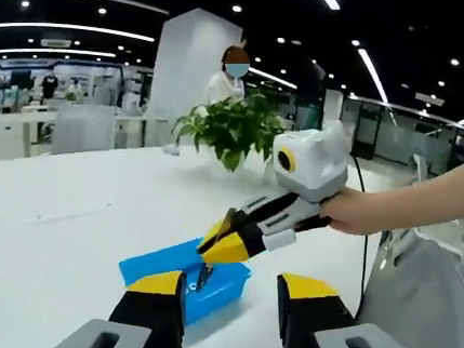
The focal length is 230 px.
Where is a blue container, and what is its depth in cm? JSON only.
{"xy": [223, 276], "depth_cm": 36.1}
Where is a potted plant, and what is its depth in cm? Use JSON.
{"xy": [235, 128], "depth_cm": 73.8}
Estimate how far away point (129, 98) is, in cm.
325.7
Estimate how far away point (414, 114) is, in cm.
399.4
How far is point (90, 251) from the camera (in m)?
0.351
